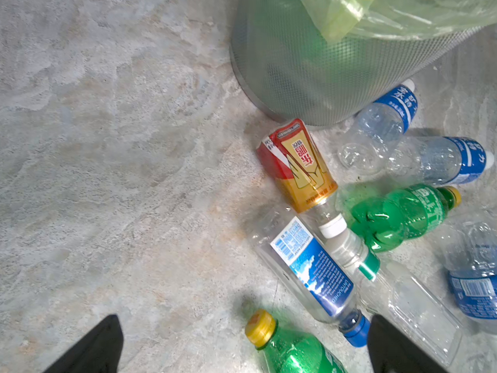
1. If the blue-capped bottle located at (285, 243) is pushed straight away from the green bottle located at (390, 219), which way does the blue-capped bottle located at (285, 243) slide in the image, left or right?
left
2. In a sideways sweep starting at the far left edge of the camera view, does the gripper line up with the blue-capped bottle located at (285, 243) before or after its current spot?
after
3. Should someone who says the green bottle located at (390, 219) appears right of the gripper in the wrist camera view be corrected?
no
